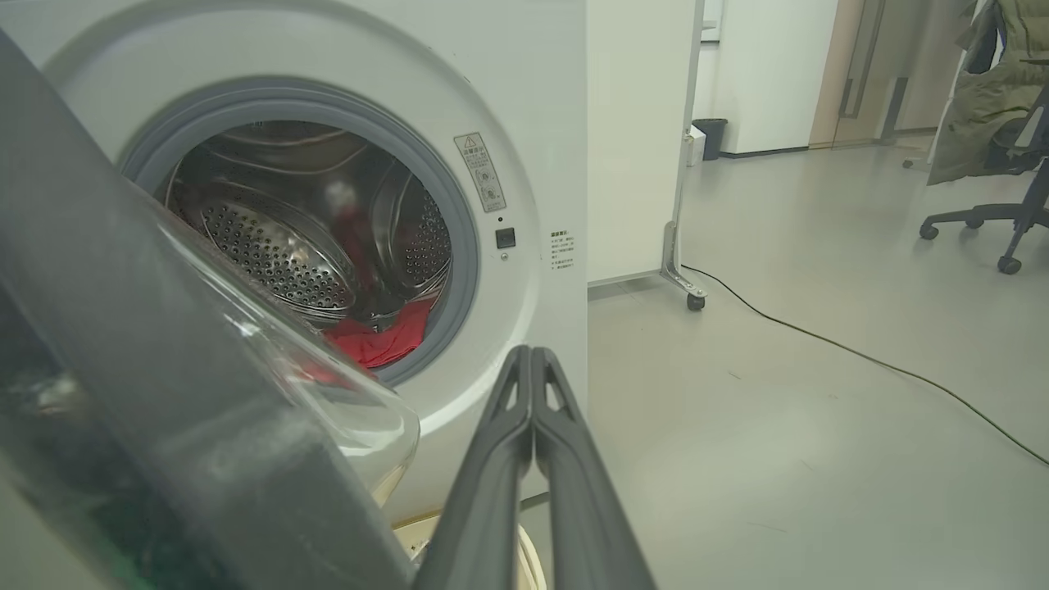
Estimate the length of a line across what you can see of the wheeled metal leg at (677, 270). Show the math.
Physical size ≈ 22.4 cm
Opposite edges: (664, 239), (694, 310)
Size in pixels = √((694 - 664)² + (310 - 239)²) = 77 px
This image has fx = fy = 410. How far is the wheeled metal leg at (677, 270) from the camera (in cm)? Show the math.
Depth = focal length × physical size / size in pixels = 410 × 22.4 / 77 = 119.3 cm
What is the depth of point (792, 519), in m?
0.591
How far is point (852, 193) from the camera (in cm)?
199.7
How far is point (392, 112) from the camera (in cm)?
34.2
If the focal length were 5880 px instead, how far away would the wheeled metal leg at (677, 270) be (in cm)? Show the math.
Depth = focal length × physical size / size in pixels = 5880 × 22.4 / 77 = 1710.5 cm
